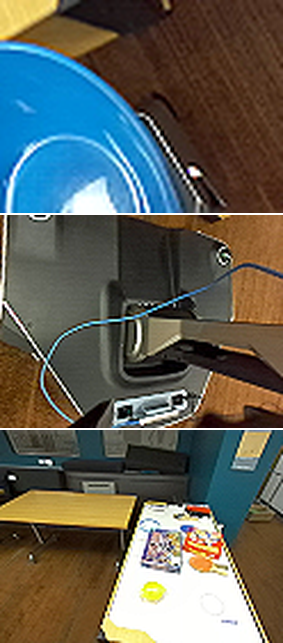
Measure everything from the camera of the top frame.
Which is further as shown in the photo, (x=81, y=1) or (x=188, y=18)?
(x=188, y=18)

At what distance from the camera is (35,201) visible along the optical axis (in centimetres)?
18.8

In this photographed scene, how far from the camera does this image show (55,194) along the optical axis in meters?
0.19

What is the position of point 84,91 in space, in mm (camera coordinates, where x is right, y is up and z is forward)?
(-27, 7, 140)

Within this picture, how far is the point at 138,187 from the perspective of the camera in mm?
159

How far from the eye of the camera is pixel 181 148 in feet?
2.42

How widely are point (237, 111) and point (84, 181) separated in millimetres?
778

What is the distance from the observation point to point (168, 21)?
92.6 cm

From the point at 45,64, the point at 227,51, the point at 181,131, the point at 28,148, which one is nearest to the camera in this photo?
the point at 45,64

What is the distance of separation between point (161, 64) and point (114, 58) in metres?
0.16

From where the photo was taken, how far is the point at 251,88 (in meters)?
0.87

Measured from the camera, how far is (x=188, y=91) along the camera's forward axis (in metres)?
0.92

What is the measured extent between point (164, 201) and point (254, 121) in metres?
0.83

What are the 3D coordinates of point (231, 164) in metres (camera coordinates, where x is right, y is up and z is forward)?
(0.266, -0.174, 0.919)

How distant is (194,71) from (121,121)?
31.45 inches

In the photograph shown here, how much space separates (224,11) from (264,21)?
4.36 inches

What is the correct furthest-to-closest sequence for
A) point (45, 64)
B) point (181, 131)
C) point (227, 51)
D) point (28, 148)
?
point (227, 51) > point (181, 131) > point (28, 148) > point (45, 64)

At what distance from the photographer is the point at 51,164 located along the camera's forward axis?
0.608 ft

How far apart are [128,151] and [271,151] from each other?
0.82 m

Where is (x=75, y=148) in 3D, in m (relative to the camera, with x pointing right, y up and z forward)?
(-0.040, -0.025, 0.177)

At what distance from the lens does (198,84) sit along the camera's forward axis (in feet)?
3.00

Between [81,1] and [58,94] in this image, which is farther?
[81,1]
